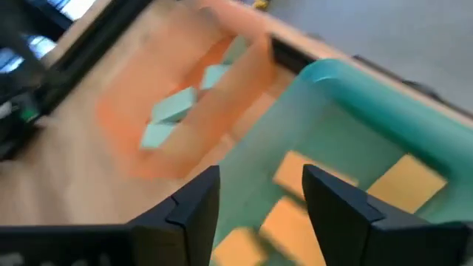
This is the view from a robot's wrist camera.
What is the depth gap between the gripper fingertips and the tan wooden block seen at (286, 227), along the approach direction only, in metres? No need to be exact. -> ~0.05 metres.
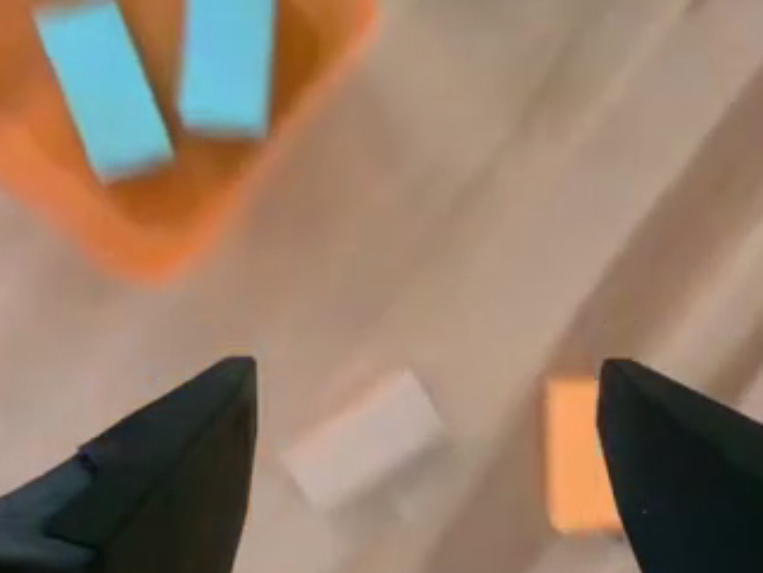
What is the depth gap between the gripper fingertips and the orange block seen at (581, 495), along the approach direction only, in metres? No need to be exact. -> ~0.17 metres.
